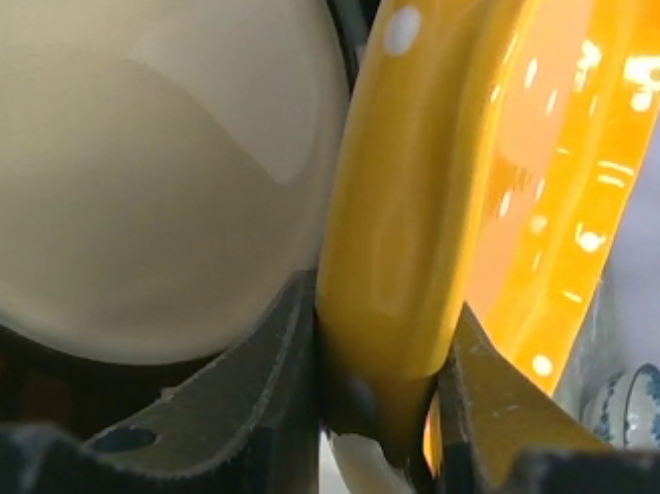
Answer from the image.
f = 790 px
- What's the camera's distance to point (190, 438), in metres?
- 0.079m.
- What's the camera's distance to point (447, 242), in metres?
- 0.104m.
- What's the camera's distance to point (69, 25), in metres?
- 0.207m.
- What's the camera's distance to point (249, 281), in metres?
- 0.247m.
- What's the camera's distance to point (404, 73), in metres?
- 0.103m.
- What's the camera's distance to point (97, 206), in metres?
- 0.208m.
